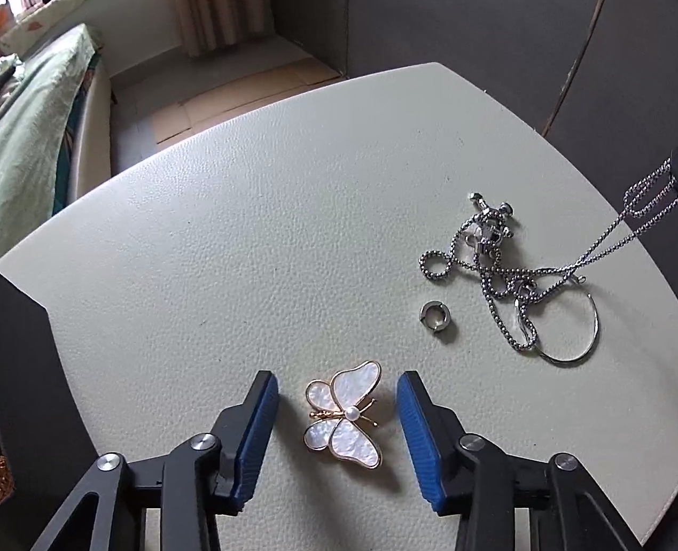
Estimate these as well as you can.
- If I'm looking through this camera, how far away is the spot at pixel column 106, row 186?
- 18.2 centimeters
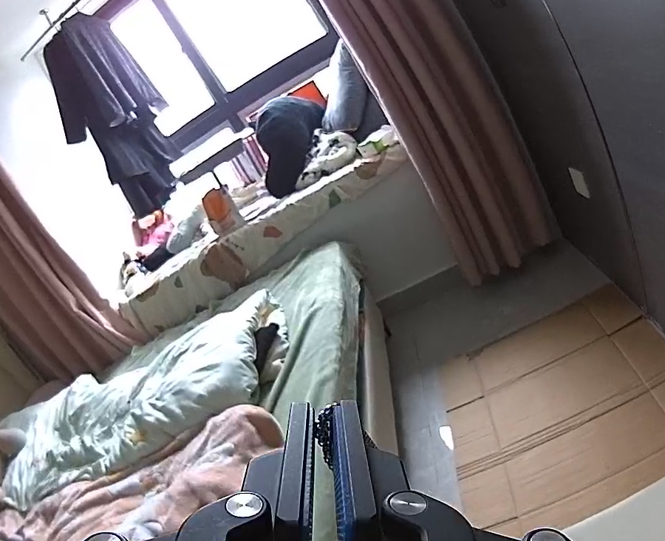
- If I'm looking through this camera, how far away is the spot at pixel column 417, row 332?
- 176.7 centimeters
